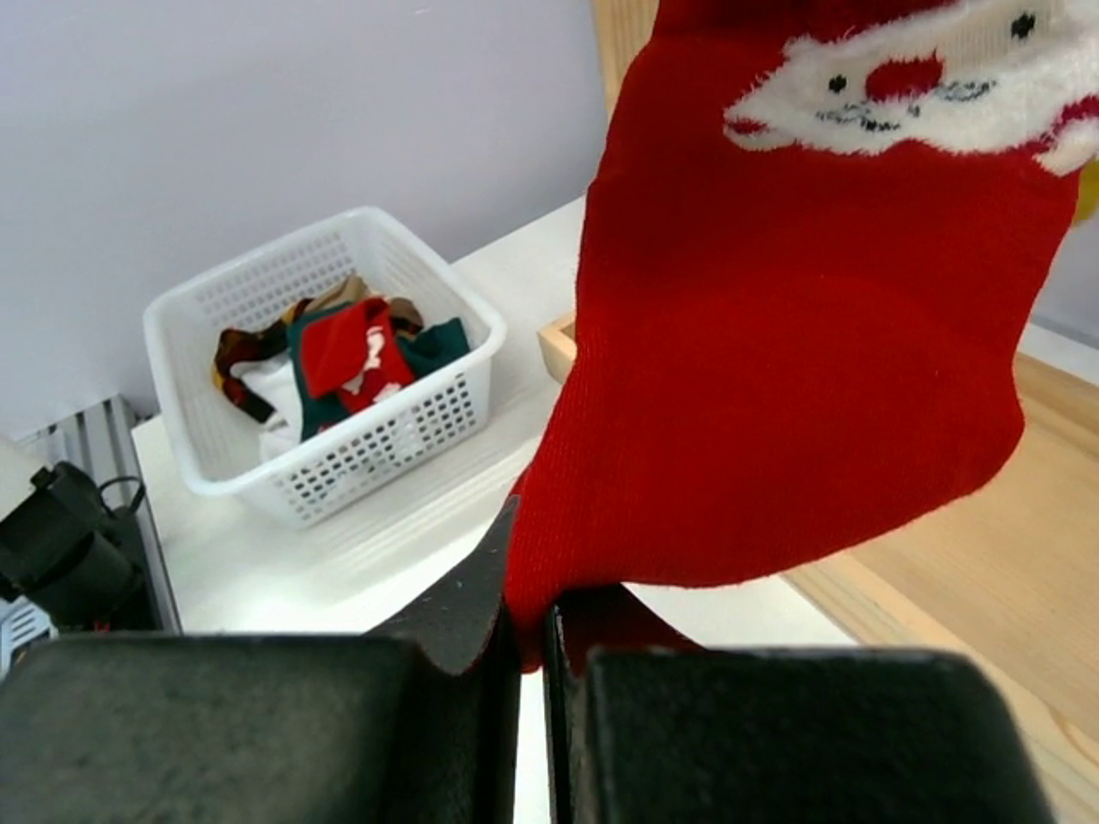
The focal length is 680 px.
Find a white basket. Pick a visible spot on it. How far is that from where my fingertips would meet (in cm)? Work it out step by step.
Where the fingertips would meet: pixel (532, 509), depth ≈ 14.9 cm
White basket: pixel (340, 464), depth ≈ 51.4 cm
Forward = object depth − fingertip depth = 51.4 − 14.9 = 36.5 cm
Right of the fingertips ≈ -15.5 cm
Down from the fingertips ≈ 1.5 cm
Straight-line distance = √(forward² + right² + down²) = √(36.5² + (-15.5)² + 1.5²) = 39.7 cm
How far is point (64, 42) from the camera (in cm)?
58.6
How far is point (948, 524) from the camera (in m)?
0.44
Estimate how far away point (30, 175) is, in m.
0.62
